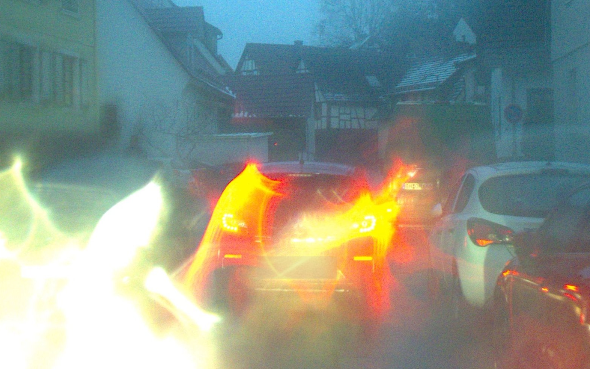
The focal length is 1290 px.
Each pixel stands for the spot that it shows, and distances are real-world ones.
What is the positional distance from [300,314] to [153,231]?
246cm

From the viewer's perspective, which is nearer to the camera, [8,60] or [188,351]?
[188,351]

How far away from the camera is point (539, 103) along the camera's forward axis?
3829 cm

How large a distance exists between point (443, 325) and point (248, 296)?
1.77 metres

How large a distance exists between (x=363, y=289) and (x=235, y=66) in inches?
2438

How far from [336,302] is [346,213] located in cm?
80

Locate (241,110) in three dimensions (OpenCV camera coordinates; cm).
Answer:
(-282, -391, 6816)

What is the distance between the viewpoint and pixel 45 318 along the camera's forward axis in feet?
42.7

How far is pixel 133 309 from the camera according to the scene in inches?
516

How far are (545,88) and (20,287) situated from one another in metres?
33.9

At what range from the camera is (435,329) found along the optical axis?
36.8 feet

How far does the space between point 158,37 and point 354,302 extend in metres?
45.6

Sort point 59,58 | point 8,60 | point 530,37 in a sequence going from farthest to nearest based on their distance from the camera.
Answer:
point 530,37 > point 59,58 > point 8,60

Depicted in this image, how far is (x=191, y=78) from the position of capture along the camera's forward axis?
56.0m

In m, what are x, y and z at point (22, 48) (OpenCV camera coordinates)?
(-6.99, -3.46, 32.87)

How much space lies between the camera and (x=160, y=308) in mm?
13144

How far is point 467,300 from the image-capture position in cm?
1102

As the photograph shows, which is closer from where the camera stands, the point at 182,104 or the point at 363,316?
the point at 363,316

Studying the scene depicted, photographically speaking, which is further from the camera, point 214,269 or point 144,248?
point 144,248

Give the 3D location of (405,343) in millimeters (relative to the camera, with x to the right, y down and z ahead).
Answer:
(931, 1329, 10874)

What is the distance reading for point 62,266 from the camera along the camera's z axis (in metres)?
13.1

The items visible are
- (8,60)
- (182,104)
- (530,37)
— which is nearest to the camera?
(8,60)

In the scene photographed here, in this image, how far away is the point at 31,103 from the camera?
33.4 m
